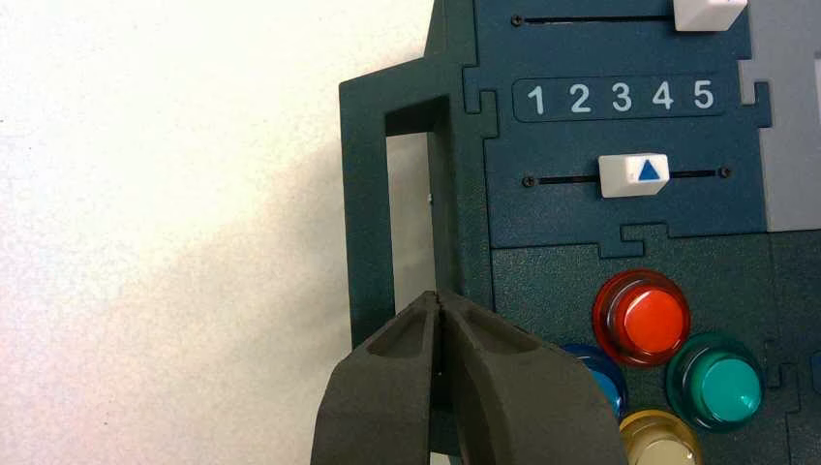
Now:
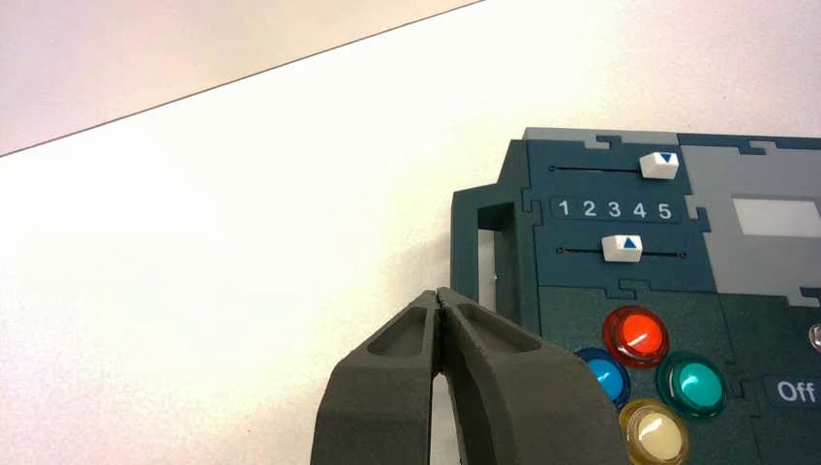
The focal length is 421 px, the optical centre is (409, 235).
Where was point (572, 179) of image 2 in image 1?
[553, 43]
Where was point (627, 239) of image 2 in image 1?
[646, 163]
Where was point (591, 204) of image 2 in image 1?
[582, 91]
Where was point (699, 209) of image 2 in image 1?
[759, 86]
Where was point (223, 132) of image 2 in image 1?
out of view
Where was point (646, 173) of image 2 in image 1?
[683, 23]
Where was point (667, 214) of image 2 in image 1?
[707, 100]
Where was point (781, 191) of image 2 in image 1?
out of view
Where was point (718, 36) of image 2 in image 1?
out of view
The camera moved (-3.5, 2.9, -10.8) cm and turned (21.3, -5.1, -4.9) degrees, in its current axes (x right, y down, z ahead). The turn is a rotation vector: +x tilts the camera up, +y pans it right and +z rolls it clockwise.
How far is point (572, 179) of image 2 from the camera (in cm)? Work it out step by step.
Match in image 1: (553, 43)
Lens distortion: small
With the camera's turn undone = (553, 43) rotated by (-21.3, 5.1, 4.9) degrees = (591, 221)
Parallax in y = 221 - 179 = 42 px
Pixels from centre = 221 - 235 = -14 px
Depth = (focal length × move down - pixels from centre × move ahead) / parallax = (421 × 2.9 - (-14) × (-10.8)) / 42 = (1220.9 - 151.2) / 42 = 1069.7 / 42 = 25.5 cm
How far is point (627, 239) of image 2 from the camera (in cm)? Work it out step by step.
Match in image 1: (646, 163)
Lens distortion: small
With the camera's turn undone = (646, 163) rotated by (-21.3, 5.1, 4.9) degrees = (701, 346)
Parallax in y = 346 - 239 = 107 px
Pixels from centre = 346 - 235 = 111 px
Depth = (focal length × move down - pixels from centre × move ahead) / parallax = (421 × 2.9 - 111 × (-10.8)) / 107 = (1220.9 - (-1198.8)) / 107 = 2419.7 / 107 = 22.6 cm
